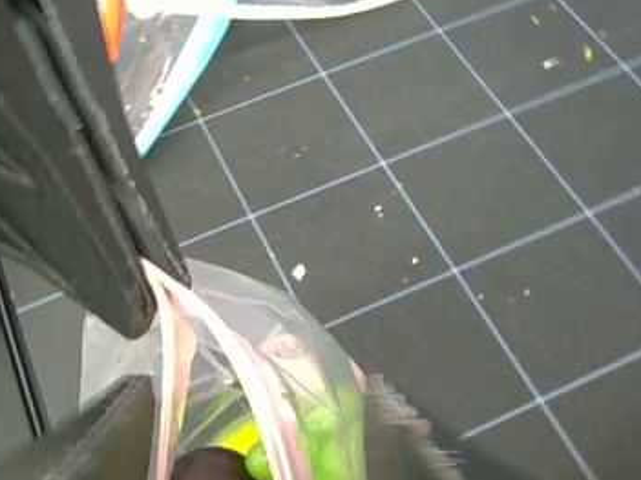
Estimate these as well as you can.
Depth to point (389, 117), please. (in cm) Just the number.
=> 57.5
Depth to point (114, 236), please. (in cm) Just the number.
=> 14.1
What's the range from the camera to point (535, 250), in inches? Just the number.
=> 20.0
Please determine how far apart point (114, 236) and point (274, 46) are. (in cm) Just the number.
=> 50.4
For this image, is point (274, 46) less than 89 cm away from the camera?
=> yes
